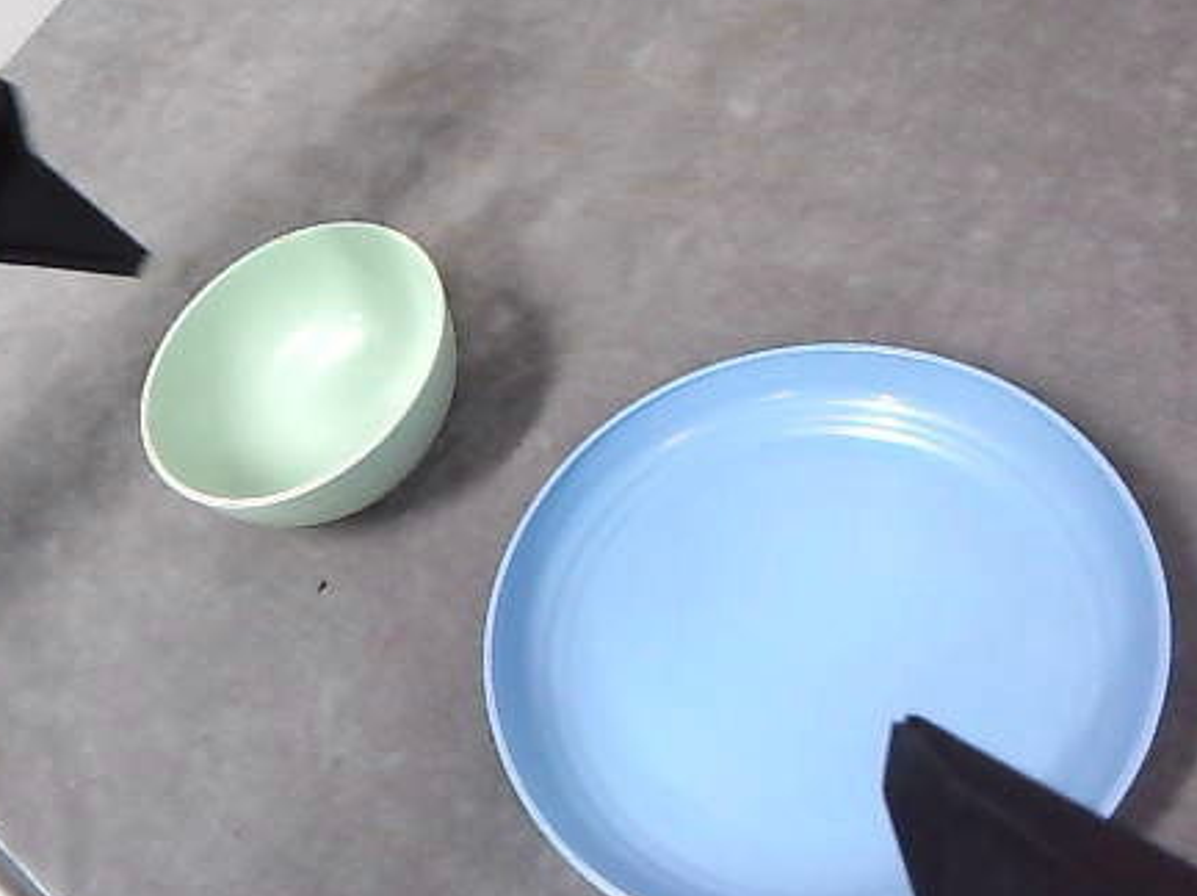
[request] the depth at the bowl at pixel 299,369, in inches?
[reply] 21.7in, roughly.
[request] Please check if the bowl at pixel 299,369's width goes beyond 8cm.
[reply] Yes
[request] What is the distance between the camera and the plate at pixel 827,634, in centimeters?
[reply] It's roughly 39.0cm from the lens.
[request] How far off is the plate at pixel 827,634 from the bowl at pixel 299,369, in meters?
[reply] 0.261m or so.
